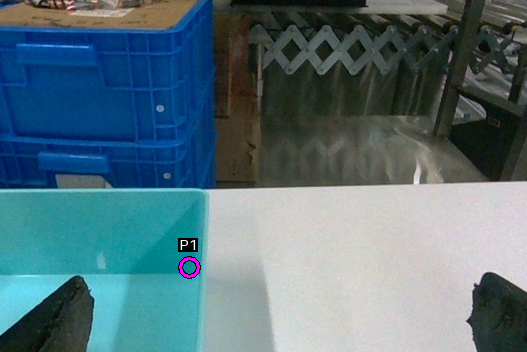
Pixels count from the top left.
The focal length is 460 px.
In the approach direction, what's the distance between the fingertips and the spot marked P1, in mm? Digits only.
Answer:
281
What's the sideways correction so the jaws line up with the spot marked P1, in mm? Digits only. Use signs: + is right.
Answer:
-59
